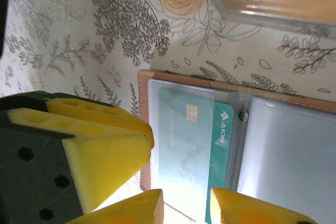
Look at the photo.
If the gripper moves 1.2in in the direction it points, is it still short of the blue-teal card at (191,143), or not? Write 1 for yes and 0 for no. 1
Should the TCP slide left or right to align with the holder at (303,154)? right
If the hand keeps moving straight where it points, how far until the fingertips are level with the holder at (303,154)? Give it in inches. 0.9
